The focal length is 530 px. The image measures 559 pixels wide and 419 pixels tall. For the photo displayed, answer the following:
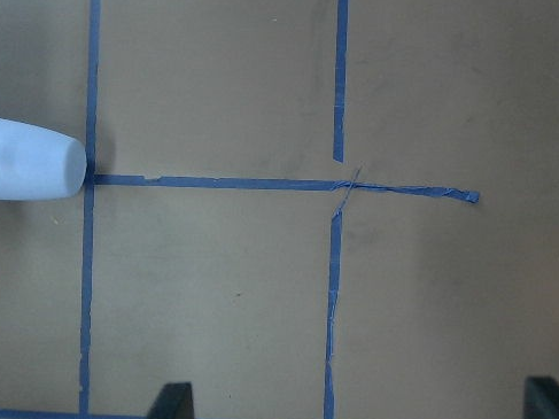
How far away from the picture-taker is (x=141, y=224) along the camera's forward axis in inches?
21.09

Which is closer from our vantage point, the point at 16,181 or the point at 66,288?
the point at 16,181

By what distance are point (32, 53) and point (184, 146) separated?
177 mm

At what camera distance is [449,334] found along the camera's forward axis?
50.8 cm

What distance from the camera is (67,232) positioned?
54.4 cm

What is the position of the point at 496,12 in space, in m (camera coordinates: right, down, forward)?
(0.206, -0.188, 0.490)

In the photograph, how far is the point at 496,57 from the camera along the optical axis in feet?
1.61

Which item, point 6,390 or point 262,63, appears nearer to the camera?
point 262,63

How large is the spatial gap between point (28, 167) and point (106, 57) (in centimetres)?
13.4

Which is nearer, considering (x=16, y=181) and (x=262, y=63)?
(x=16, y=181)

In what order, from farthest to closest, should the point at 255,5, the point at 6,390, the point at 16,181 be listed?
the point at 6,390 → the point at 255,5 → the point at 16,181

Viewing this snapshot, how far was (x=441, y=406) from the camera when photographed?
511 millimetres

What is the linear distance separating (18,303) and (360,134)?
37.9cm

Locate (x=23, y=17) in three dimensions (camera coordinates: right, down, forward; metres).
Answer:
(-0.253, -0.190, 0.540)

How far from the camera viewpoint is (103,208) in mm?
539

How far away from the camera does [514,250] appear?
19.60 inches

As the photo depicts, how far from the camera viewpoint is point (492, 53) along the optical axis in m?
0.49

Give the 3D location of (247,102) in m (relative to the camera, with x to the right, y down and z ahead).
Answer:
(-0.031, -0.104, 0.520)

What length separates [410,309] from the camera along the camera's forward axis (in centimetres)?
51.1

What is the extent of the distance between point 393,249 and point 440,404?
0.16 m

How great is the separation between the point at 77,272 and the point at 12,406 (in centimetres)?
15.3

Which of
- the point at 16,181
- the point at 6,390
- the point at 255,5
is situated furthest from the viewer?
the point at 6,390

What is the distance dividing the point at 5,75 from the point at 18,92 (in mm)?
22
